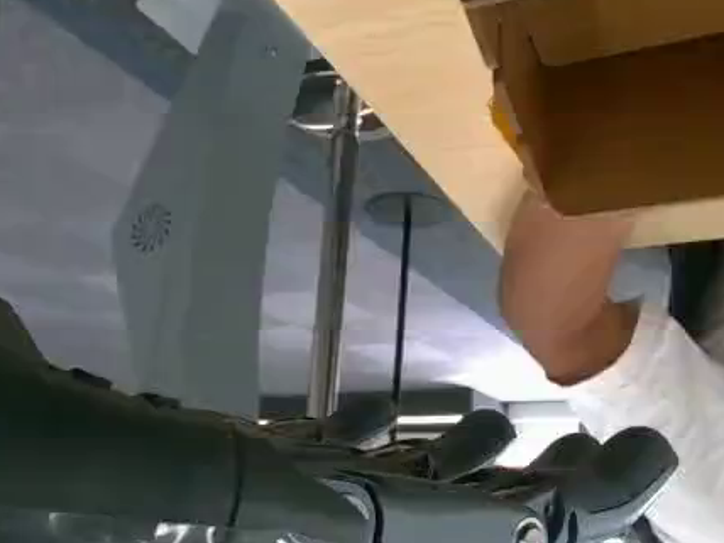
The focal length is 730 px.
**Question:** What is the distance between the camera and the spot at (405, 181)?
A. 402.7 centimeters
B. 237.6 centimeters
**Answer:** B. 237.6 centimeters

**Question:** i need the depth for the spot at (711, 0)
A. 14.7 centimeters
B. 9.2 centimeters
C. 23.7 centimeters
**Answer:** C. 23.7 centimeters

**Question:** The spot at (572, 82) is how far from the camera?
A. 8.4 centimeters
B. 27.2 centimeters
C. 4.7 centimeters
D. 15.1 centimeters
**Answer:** B. 27.2 centimeters

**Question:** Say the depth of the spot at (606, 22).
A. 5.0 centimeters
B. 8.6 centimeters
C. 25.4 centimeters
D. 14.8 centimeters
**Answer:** C. 25.4 centimeters

